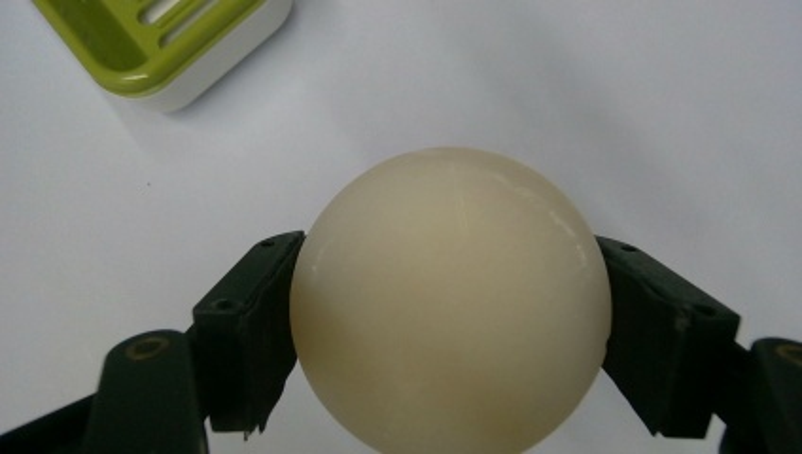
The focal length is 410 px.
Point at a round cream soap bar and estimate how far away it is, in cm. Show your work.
Pixel: (449, 307)
Edge pixels: (292, 301), (610, 301)
Apparent size = 610 - 292 = 318 px
Physical size ≈ 6.3 cm
Depth = focal length * physical size / apparent size = 410 * 6.3 / 318 = 8.1 cm
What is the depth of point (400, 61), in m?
0.193
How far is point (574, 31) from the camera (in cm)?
18.8
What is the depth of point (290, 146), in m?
0.193
